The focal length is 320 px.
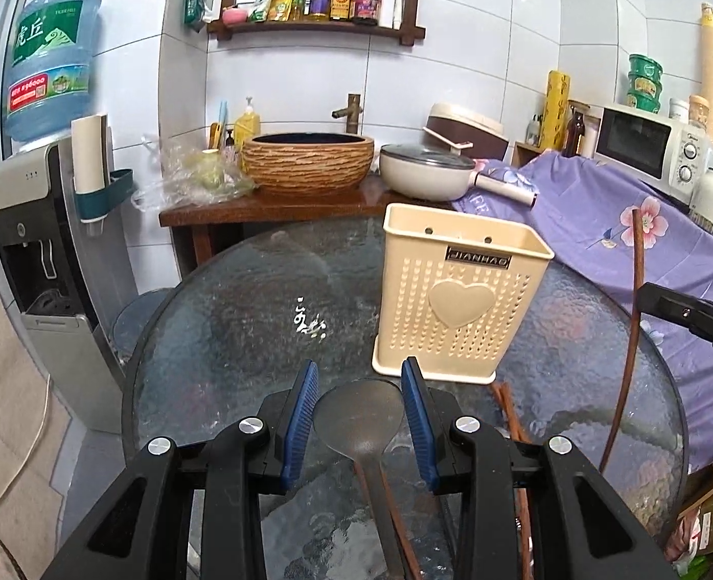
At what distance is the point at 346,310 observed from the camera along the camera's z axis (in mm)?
407

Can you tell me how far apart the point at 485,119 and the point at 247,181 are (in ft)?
2.692

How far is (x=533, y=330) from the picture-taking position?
386 millimetres

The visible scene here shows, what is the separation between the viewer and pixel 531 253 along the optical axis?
0.720 ft

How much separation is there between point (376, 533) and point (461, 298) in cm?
19.9

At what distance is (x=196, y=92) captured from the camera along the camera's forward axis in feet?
2.635

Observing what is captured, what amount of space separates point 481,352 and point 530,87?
136.8 cm

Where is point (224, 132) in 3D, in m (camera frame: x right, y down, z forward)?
(-0.475, -0.560, 0.953)

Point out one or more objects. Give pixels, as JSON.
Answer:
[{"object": "glass table", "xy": [239, 310]}, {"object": "spoon", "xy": [357, 415]}]

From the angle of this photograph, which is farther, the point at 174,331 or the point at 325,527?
the point at 174,331

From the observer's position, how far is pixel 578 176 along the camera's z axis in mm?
823

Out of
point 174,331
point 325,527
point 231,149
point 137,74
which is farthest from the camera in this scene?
point 231,149

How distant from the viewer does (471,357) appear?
292 mm

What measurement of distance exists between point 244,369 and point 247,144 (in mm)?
659

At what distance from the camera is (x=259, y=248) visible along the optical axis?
1.771ft

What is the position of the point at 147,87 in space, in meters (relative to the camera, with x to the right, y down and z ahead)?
(-0.533, -0.510, 0.538)

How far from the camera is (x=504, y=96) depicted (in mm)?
1044
